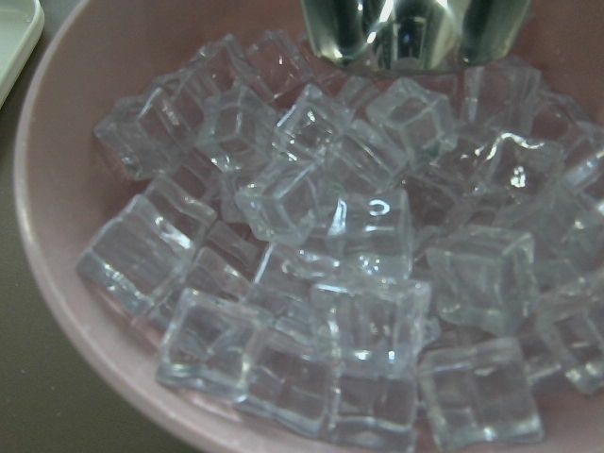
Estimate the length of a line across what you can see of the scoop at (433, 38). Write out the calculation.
Real span ≈ 6.0 cm
Opposite edges: (309, 38), (515, 38)
Span in the image = 515 − 309 = 206 px
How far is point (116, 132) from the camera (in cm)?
17.2
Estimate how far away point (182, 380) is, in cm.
11.3
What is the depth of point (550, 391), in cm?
10.7
